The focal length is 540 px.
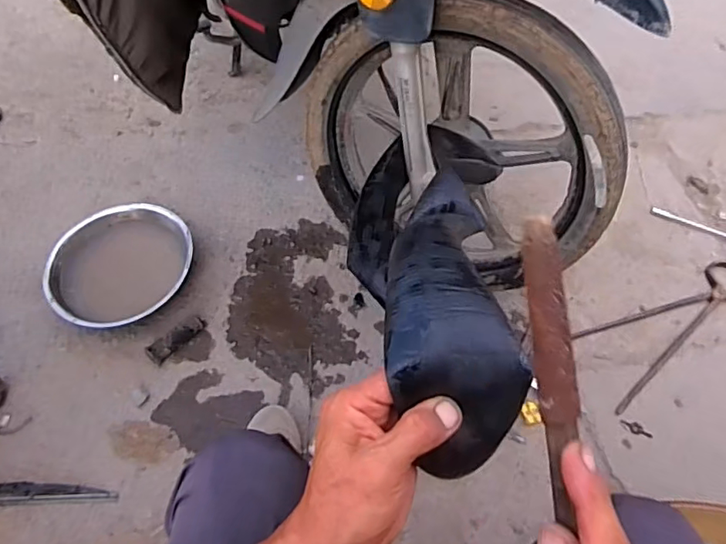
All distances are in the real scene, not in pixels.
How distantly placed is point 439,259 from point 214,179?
0.982 m

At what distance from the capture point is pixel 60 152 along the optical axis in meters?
1.279

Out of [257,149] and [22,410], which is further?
[257,149]

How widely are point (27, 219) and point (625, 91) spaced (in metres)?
1.501

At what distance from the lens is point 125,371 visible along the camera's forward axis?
3.152ft

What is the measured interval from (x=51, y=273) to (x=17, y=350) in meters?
0.155

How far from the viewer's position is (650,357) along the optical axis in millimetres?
1040

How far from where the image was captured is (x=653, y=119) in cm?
141.7

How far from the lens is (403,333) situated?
13.20 inches

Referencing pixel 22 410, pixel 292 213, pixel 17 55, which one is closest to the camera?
pixel 22 410

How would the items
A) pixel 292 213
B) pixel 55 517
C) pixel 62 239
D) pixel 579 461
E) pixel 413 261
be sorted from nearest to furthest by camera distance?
pixel 579 461
pixel 413 261
pixel 55 517
pixel 62 239
pixel 292 213

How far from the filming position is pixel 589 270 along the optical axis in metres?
1.153

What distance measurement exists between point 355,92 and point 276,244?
1.191ft

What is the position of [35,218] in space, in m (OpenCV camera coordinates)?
(-0.721, -0.118, 1.146)

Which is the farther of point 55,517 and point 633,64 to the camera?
point 633,64

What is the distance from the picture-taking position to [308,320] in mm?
1042

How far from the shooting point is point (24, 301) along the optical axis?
1.016m

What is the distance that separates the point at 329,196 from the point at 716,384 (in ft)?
2.612

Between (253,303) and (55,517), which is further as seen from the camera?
(253,303)

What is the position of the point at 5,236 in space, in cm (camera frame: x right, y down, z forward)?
(-76.4, -7.5, 110.5)

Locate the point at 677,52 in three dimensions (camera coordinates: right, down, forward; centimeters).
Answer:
(86.0, -60.2, 152.7)

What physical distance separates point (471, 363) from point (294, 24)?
73.3cm

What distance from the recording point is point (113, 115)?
1.365m
